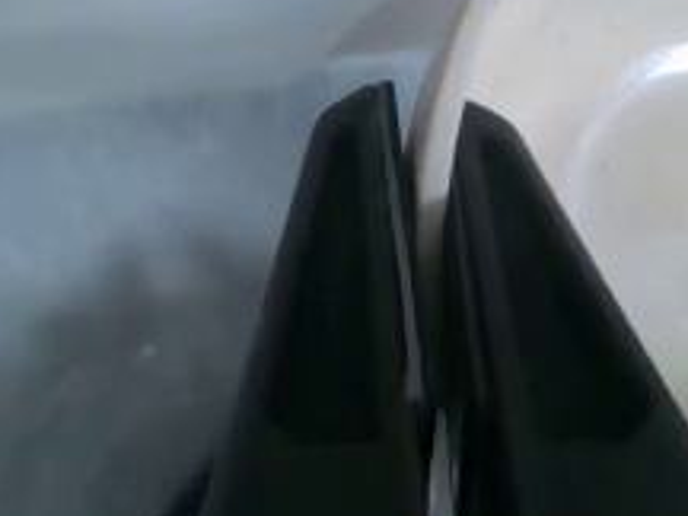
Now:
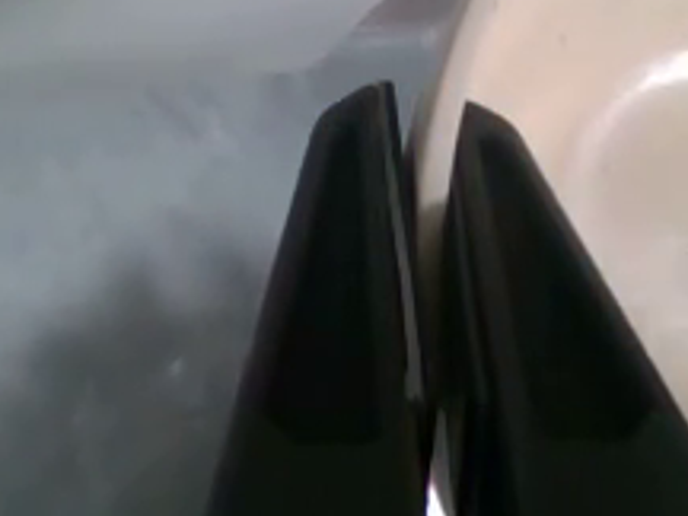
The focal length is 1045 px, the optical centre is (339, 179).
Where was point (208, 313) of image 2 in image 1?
[196, 300]
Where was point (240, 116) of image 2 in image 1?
[227, 123]
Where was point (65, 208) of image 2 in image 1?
[70, 200]
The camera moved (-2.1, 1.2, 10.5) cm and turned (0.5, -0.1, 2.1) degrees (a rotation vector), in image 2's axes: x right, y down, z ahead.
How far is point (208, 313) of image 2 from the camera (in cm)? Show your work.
Same point in image 1: (196, 300)
Lens distortion: small
Corrected for the turn = (196, 300) rotated by (-0.5, 0.1, -2.1) degrees = (202, 314)
Parallax in x = 202 - 208 = -6 px, too small to triangulate
Depth ~ 75.7 cm
